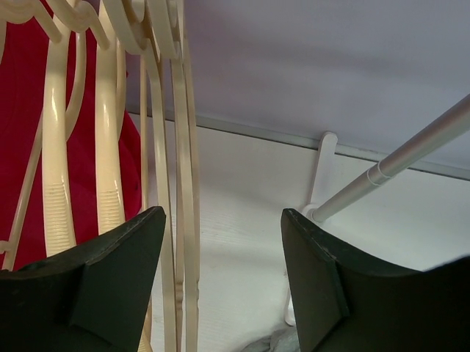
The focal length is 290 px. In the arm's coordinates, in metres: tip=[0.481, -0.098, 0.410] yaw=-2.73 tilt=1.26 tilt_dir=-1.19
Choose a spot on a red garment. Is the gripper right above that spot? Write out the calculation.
Red garment: at (25, 55)
Spot straight below the gripper: (206, 270)
Offset right in the image ≈ -0.165 m
Offset up in the image ≈ 0.147 m
Image right, in the arm's axes = (cos(yaw), sin(yaw)) = (cos(-2.73), sin(-2.73)) = (-0.916, -0.400)
Image up, in the arm's axes = (-sin(yaw), cos(yaw)) = (0.400, -0.916)
Move = offset right × image right + offset up × image up = -0.165 × (-0.916, -0.400) + 0.147 × (0.400, -0.916) = (0.210, -0.069) m
Goal = tip + move = (0.481, -0.098) + (0.210, -0.069) = (0.691, -0.167) m
Length of the move = √(0.210² + (-0.069)²) = 0.221 m
Lined up (within 0.02 m)? 0.221 ≥ 0.02, so no
